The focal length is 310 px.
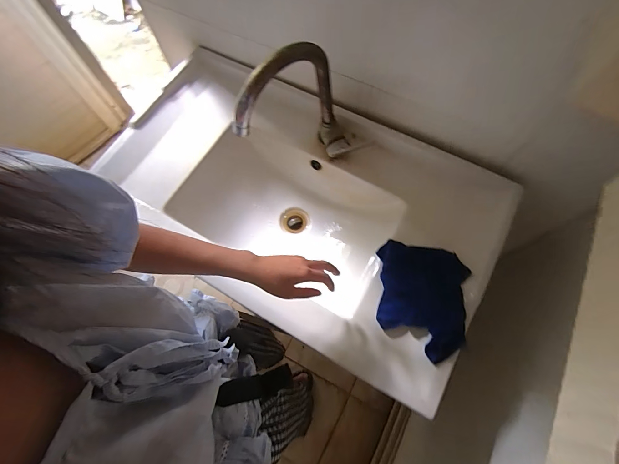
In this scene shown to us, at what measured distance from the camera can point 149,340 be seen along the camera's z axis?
0.757ft

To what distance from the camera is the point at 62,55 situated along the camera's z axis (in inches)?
48.99

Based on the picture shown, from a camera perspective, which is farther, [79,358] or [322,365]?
[322,365]

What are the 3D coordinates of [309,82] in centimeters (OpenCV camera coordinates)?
(-0.1, -36.0, 74.7)

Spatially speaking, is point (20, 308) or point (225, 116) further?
point (225, 116)

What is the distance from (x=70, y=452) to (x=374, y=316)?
46.7cm

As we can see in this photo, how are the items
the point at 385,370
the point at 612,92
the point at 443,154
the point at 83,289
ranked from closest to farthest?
the point at 83,289, the point at 612,92, the point at 385,370, the point at 443,154

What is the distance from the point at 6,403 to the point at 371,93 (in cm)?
66.0

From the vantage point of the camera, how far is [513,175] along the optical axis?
0.604 metres

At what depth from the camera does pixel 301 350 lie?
51.59 inches

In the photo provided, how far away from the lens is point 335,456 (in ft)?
3.678

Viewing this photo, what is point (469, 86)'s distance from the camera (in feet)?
1.674

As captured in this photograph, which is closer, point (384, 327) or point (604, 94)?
point (604, 94)

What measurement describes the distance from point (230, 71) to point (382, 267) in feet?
1.890

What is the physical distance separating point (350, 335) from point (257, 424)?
201 millimetres

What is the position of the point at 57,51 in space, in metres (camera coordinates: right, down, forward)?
(-0.991, -0.710, 1.223)

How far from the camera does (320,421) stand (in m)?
1.214

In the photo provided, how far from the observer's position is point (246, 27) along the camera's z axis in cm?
65.3

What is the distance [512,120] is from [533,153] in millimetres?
75

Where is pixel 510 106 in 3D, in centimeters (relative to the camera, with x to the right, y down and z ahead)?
(32.4, -20.3, 50.1)

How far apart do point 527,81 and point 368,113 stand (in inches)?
11.40

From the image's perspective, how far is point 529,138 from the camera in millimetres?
528

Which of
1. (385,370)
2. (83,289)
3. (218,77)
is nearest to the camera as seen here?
(83,289)
